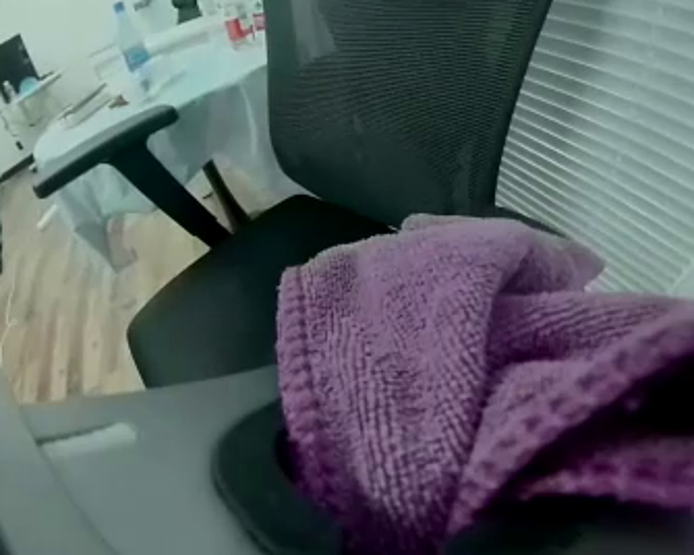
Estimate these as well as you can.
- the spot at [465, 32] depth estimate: 24.0 cm.
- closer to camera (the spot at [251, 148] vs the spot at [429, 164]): The spot at [429, 164].
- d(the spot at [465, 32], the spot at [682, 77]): 23.8 cm.
